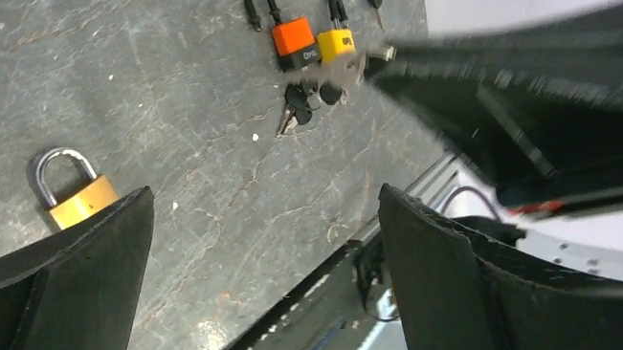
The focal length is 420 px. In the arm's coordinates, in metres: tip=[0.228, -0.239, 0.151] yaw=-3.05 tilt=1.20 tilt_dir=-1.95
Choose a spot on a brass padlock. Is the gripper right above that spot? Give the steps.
Brass padlock: at (70, 211)
Where the gripper would land: (94, 194)
Offset right in the picture ≈ -0.014 m
Offset up in the picture ≈ -0.009 m
Picture right, in the arm's axes = (cos(yaw), sin(yaw)) = (cos(-3.05), sin(-3.05)) = (-0.996, -0.091)
Picture up, in the arm's axes = (-sin(yaw), cos(yaw)) = (0.091, -0.996)
Move = offset right * picture right + offset up * picture up = -0.014 * (-0.996, -0.091) + (-0.009) * (0.091, -0.996) = (0.013, 0.010) m
Goal = tip + move = (0.228, -0.239) + (0.013, 0.010) = (0.241, -0.229) m
Length of the move = sqrt(0.013^2 + 0.010^2) = 0.016 m
Lined up (within 0.02 m)? 0.016 < 0.02, so yes
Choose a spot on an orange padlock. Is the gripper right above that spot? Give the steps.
Orange padlock: at (292, 34)
Where the gripper would land: (94, 194)
Offset right in the picture ≈ 0.171 m
Offset up in the picture ≈ 0.140 m
Picture right, in the arm's axes = (cos(yaw), sin(yaw)) = (cos(-3.05), sin(-3.05)) = (-0.996, -0.091)
Picture up, in the arm's axes = (-sin(yaw), cos(yaw)) = (0.091, -0.996)
Move = offset right * picture right + offset up * picture up = 0.171 * (-0.996, -0.091) + 0.140 * (0.091, -0.996) = (-0.158, -0.155) m
Goal = tip + move = (0.228, -0.239) + (-0.158, -0.155) = (0.070, -0.394) m
Length of the move = sqrt((-0.158)^2 + (-0.155)^2) = 0.221 m
Lined up (within 0.02 m)? 0.221 >= 0.02, so no
